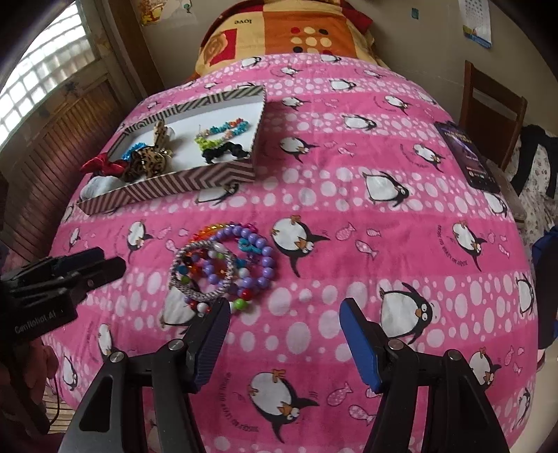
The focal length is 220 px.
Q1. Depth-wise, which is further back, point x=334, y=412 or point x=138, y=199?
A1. Point x=138, y=199.

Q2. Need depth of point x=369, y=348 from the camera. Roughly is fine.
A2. 7 centimeters.

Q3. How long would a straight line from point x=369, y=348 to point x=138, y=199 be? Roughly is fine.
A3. 31 centimeters.

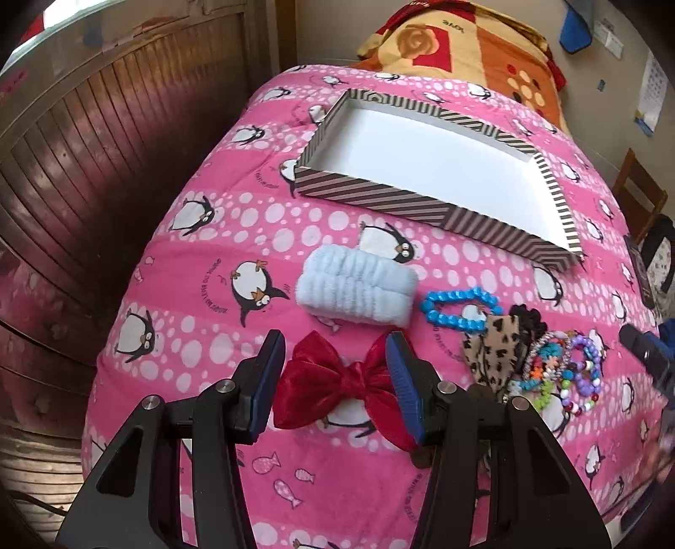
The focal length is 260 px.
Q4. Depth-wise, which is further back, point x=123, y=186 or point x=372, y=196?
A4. Point x=123, y=186.

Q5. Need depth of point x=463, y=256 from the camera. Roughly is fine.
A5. 23 centimeters.

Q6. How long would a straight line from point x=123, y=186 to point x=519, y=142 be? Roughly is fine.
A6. 61 centimeters.

